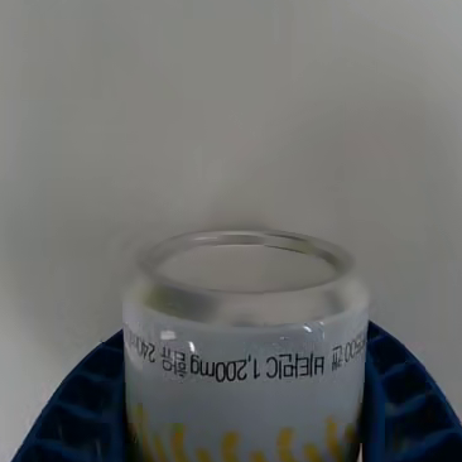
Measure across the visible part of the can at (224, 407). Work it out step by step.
True size ~ 4.6 cm
Edges: (126, 407), (360, 407)
Apparent size = 360 - 126 = 234 px
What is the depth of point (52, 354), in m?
0.142
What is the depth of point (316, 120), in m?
0.128
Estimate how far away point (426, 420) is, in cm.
9.9
